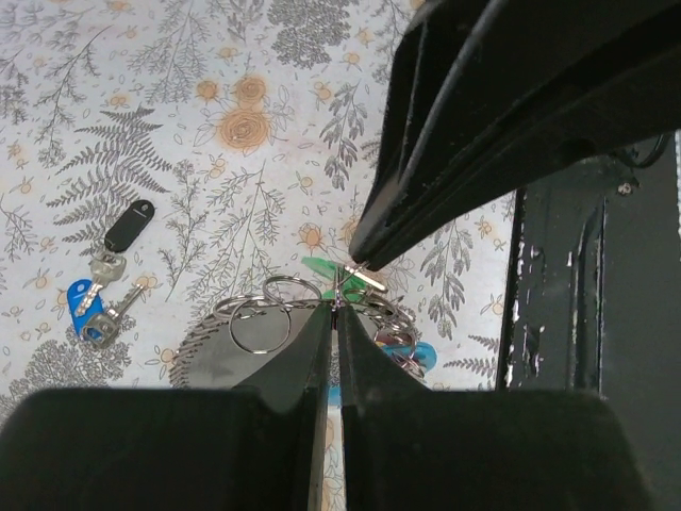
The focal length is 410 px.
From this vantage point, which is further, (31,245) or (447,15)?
(31,245)

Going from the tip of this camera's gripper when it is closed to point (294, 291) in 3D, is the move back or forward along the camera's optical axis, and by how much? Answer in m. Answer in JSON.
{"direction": "forward", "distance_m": 0.158}

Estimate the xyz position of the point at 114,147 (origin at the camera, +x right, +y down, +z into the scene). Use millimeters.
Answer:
(-196, -97, 351)

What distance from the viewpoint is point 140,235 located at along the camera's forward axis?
32.4cm

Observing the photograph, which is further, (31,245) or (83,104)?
(83,104)

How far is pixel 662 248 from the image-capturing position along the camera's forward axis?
0.307 metres

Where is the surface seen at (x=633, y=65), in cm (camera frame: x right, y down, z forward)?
(5.2, -3.5, 7.3)

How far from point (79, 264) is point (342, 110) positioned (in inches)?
9.71

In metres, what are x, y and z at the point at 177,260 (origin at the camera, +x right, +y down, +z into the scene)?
(-0.127, 0.000, 0.317)

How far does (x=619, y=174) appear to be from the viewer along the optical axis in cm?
32.7

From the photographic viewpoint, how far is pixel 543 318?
296 millimetres

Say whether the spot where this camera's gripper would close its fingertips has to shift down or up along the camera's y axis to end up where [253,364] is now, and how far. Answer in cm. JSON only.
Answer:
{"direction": "down", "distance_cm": 2.3}

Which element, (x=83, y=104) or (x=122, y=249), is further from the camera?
(x=83, y=104)

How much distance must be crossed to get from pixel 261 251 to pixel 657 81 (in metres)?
0.273

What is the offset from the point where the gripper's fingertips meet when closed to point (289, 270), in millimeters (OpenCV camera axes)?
(-36, -11, 163)

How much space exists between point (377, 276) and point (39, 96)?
346mm

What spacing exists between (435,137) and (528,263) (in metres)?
0.238

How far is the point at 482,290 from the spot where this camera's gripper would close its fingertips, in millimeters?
188

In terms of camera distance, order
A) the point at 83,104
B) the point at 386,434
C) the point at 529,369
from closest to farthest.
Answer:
the point at 386,434 < the point at 529,369 < the point at 83,104

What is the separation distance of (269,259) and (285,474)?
0.876 ft

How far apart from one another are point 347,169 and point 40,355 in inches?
10.52

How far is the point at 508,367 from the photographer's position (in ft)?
0.938

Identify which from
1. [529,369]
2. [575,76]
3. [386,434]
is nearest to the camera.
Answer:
[386,434]

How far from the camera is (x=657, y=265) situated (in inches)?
11.92

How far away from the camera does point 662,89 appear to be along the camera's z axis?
7.5 cm

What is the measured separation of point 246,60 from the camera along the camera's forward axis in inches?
14.90

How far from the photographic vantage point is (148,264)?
316 mm
